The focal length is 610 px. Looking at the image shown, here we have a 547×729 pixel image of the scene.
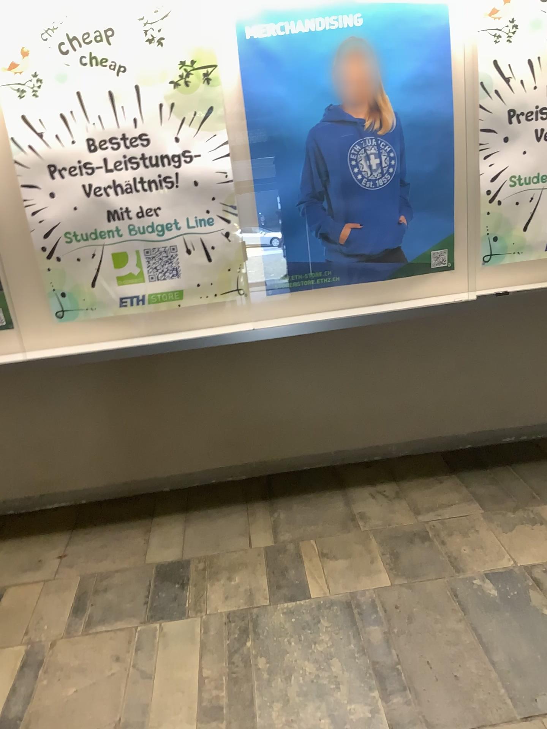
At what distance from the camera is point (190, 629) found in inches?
80.4

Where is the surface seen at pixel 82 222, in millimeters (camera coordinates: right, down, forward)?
(-775, -550, 2490)

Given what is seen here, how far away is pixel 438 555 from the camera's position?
7.37 feet

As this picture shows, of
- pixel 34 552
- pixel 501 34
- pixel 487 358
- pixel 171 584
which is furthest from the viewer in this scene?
pixel 487 358

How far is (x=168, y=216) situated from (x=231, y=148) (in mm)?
377

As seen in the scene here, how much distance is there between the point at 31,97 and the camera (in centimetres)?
234

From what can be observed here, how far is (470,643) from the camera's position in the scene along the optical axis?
1.85 metres

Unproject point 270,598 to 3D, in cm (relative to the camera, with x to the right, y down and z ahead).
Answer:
(-1, 85, 214)

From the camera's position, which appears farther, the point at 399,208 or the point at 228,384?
the point at 228,384

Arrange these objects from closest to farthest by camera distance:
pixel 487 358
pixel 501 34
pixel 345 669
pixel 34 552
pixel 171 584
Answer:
pixel 345 669
pixel 171 584
pixel 501 34
pixel 34 552
pixel 487 358

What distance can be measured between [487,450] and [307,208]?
1.45 meters

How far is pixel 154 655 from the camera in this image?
195 cm

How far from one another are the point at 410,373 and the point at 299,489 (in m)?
0.76

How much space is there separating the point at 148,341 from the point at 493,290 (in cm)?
152

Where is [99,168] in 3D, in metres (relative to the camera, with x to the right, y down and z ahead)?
(-0.69, -0.75, 2.43)

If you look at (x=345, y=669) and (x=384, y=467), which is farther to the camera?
(x=384, y=467)

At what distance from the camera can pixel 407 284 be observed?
8.90 ft

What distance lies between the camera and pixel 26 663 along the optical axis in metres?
1.99

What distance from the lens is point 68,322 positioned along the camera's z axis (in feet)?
8.61

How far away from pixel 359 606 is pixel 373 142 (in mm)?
1784

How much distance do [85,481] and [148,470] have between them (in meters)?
0.30

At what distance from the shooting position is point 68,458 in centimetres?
286

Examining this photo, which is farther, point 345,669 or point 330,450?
point 330,450
